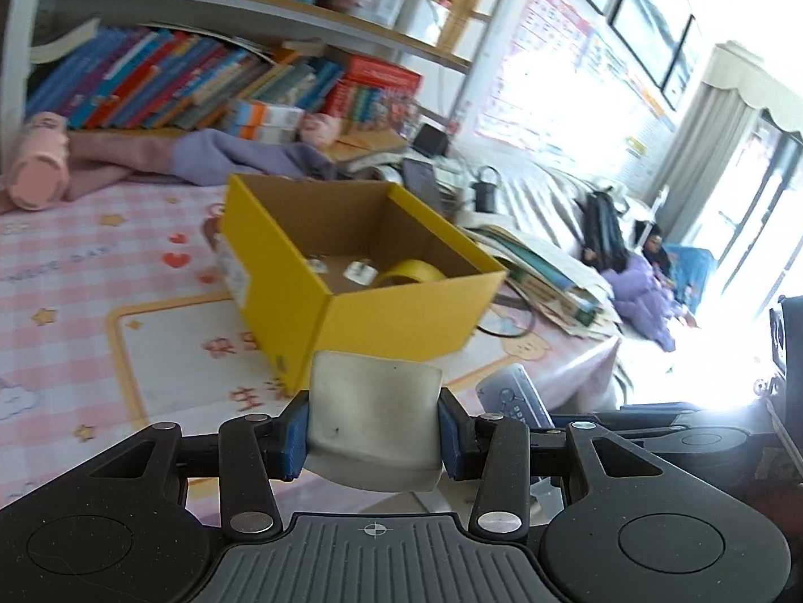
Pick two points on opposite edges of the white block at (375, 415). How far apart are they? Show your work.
Physical size ≈ 4.2 cm
Edges: (371, 491), (379, 358)
Apparent size = √((379 - 371)² + (491 - 358)²) = 133 px
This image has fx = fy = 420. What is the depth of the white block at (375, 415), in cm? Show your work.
Depth = focal length · physical size / apparent size = 420 · 4.2 / 133 = 13.3 cm
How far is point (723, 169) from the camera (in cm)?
264.8
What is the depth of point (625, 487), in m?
0.063
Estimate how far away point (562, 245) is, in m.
1.699
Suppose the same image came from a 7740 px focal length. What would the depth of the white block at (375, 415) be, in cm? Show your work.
Depth = focal length · physical size / apparent size = 7740 · 4.2 / 133 = 244.4 cm
